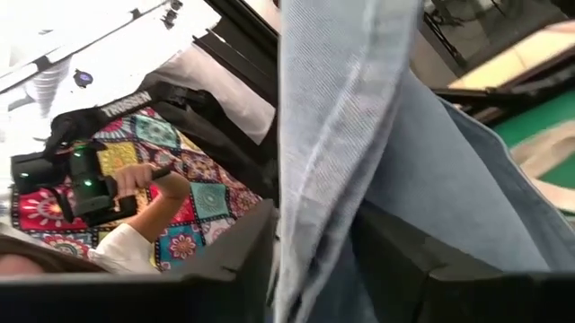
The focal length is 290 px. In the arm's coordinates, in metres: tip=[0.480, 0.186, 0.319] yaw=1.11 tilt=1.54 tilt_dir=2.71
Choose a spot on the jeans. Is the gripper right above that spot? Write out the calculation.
Jeans: pixel (320, 179)
Spot straight below the gripper: below the image
Error right in the image ≈ 0.014 m
Error up in the image ≈ -0.010 m, after correcting for the viewing angle (in raw pixels, the point is above the landing spot)
Image right, in the arm's axes = (cos(yaw), sin(yaw)) = (cos(1.11), sin(1.11)) = (0.445, 0.896)
Image up, in the arm's axes = (-sin(yaw), cos(yaw)) = (-0.896, 0.445)
Move = error right · image right + error up · image up = 0.014 · (0.445, 0.896) + (-0.010) · (-0.896, 0.445) = (0.015, 0.008) m
Target = tip + move = (0.480, 0.186) + (0.015, 0.008) = (0.495, 0.194) m
Length of the move = √(0.015² + 0.008²) = 0.017 m
Lined up (within 0.02 m)? 0.017 < 0.02, so yes
